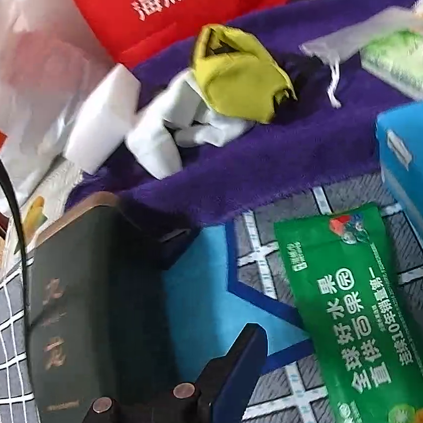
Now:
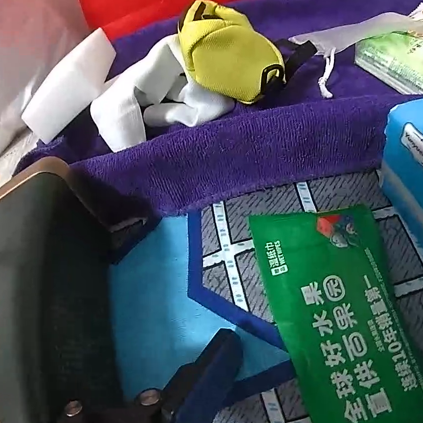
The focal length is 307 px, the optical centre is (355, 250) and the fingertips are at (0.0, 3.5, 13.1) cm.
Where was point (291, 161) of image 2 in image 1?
[306, 172]
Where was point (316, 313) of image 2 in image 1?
[330, 301]
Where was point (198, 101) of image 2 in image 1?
[221, 123]
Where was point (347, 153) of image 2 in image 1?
[354, 158]
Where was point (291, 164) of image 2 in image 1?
[307, 174]
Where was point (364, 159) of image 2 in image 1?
[370, 162]
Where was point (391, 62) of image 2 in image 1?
[392, 65]
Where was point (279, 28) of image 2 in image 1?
[288, 39]
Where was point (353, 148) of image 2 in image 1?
[359, 154]
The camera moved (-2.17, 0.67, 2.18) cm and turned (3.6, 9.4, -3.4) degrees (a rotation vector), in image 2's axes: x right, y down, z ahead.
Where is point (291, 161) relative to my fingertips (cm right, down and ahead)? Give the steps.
Match in image 1: (306, 172)
Lens distortion: small
Without the rotation = (306, 172) rotated by (-3.6, -9.4, 3.4) degrees = (258, 185)
Disparity in x = 258 - 291 = -33 px
Pixels from centre = 258 - 355 = -97 px
Depth = (focal length * move right - pixels from centre * move ahead) / disparity = (307 * (-2.17) - (-97) * 2.18) / (-33) = (-666.19 - (-211.46)) / (-33) = -454.73 / (-33) = 13.8 cm
Right of the camera: about -3.0 cm
Down from the camera: about -4.1 cm
Offset = (right, down, depth) - fingertips = (-3.0, -4.1, 13.8) - (0.0, 3.5, 13.1) = (-3.0, -7.6, 0.7) cm
If I closed now, would that point be between the fingertips? no
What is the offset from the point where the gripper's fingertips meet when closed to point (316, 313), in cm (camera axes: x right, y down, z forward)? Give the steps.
Match in image 1: (330, 301)
Lens distortion: small
Without the rotation = (330, 301) rotated by (-3.6, -9.4, 3.4) degrees = (274, 320)
Disparity in x = 274 - 316 = -42 px
Pixels from centre = 274 - 355 = -81 px
Depth = (focal length * move right - pixels from centre * move ahead) / disparity = (307 * (-2.17) - (-81) * 2.18) / (-42) = (-666.19 - (-176.58)) / (-42) = -489.61 / (-42) = 11.7 cm
Right of the camera = (x - centre x) * depth / focal length = (316 - 355) * 11.7 / 307 = -1.5 cm
Down from the camera = (y - centre y) * depth / focal length = (313 - 250) * 11.7 / 307 = 2.4 cm
Offset = (right, down, depth) - fingertips = (-1.5, 2.4, 11.7) - (0.0, 3.5, 13.1) = (-1.5, -1.1, -1.4) cm
If I closed now, would that point be between the fingertips? maybe
